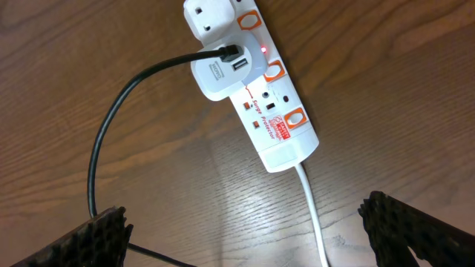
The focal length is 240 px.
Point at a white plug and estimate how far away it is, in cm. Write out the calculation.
Pixel: (223, 77)
Opposite edges: (196, 81), (260, 49)
Span in the image = √((260 - 196)² + (81 - 49)²) = 72 px
Real span ≈ 6.5 cm
Depth = focal length × real span / span in the image = 240 × 6.5 / 72 = 21.7 cm
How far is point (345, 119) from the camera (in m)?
0.266
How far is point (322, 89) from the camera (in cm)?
26.2
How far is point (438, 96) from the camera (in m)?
0.245
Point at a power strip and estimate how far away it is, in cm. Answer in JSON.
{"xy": [266, 101], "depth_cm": 25.0}
